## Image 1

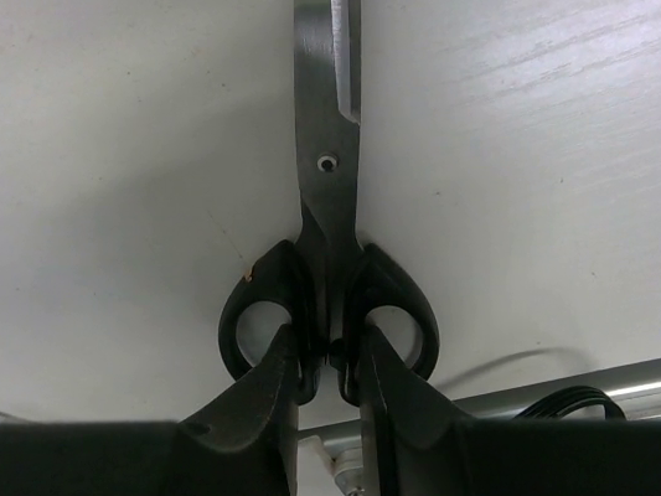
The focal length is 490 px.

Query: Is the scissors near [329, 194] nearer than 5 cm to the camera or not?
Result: No
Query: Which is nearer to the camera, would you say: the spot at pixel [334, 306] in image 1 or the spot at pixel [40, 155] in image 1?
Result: spot at pixel [40, 155] in image 1
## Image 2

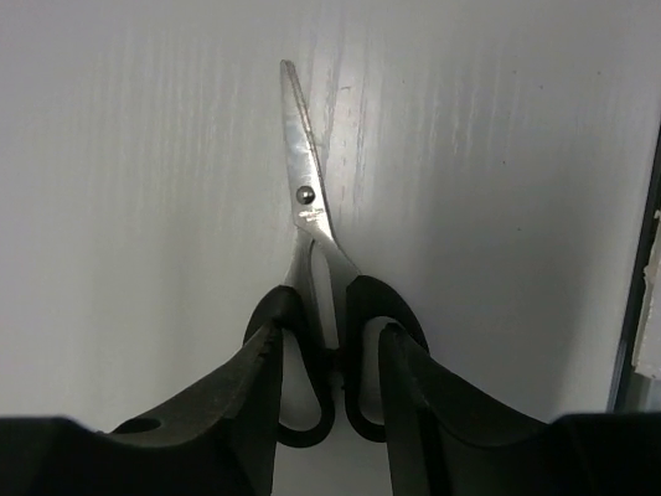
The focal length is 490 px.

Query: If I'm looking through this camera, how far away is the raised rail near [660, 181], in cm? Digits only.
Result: 13.2
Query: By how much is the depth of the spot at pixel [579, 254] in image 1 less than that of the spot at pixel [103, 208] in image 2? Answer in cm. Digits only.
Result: 3.2
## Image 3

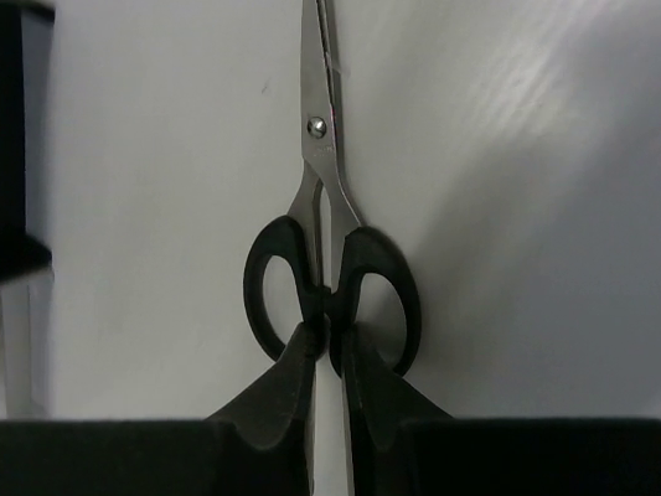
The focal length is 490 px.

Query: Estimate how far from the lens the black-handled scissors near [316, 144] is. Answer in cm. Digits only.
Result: 13.2
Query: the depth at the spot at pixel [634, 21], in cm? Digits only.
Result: 9.5
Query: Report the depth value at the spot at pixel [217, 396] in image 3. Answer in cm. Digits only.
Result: 8.9
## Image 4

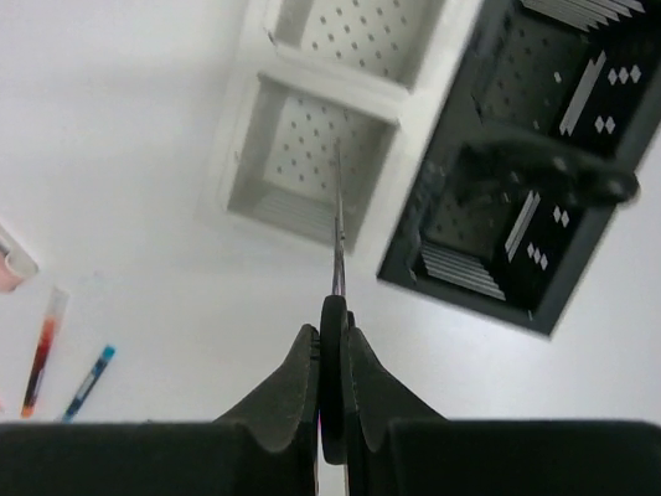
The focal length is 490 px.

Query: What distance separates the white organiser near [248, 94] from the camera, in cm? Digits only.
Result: 24.9
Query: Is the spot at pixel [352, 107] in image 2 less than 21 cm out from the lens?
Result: Yes
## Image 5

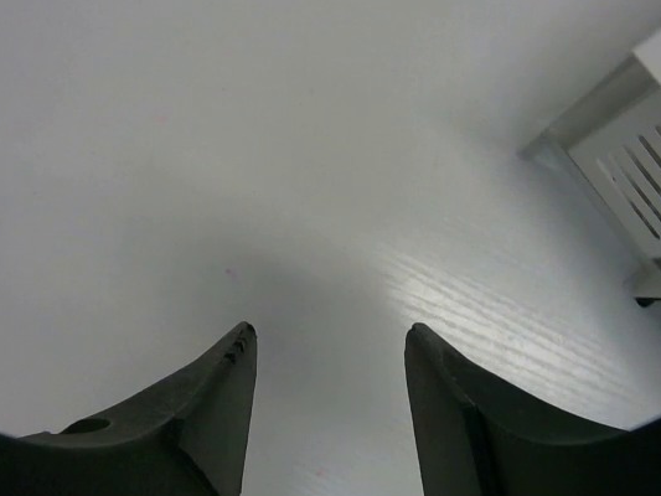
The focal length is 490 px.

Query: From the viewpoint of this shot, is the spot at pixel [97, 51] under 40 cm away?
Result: Yes
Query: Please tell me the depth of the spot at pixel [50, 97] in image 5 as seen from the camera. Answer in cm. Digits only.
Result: 31.6
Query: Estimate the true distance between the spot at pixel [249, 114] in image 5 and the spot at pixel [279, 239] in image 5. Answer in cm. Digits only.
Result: 8.1
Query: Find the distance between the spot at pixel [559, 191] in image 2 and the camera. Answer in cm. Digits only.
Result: 13.7
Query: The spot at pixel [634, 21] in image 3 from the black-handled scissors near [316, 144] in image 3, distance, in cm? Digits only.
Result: 7.5
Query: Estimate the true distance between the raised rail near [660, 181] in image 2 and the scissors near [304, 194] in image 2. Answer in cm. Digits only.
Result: 9.9
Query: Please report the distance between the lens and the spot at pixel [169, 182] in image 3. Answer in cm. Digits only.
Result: 16.7
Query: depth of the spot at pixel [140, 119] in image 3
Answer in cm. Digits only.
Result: 16.4
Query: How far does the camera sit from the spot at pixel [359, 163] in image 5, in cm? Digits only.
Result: 29.8
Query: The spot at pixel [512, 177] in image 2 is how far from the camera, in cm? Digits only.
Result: 13.8
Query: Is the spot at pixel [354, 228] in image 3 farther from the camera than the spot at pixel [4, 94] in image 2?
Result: No
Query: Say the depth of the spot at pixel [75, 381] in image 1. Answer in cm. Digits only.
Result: 16.7
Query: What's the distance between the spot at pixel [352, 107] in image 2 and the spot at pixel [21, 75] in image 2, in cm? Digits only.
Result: 10.6
